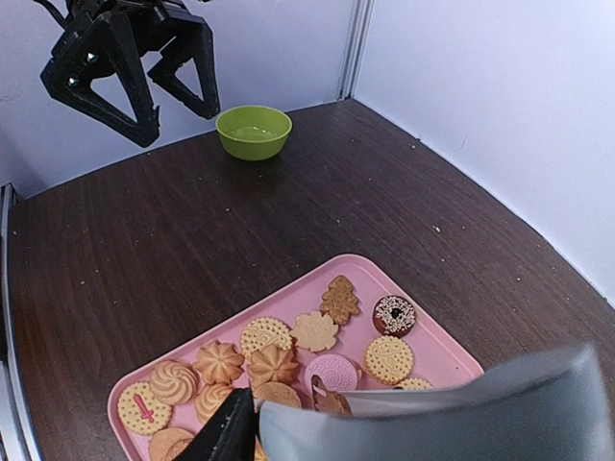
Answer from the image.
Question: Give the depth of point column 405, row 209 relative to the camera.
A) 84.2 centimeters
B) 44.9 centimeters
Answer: B

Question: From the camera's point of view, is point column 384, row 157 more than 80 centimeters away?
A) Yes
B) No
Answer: B

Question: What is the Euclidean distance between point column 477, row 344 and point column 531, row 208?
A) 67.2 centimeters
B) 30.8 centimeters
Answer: B

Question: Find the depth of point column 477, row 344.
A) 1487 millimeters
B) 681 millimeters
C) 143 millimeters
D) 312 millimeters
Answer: D

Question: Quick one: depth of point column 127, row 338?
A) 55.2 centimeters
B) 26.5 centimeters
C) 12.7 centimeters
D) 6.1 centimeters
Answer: B

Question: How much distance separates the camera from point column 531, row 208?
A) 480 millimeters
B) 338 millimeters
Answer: A

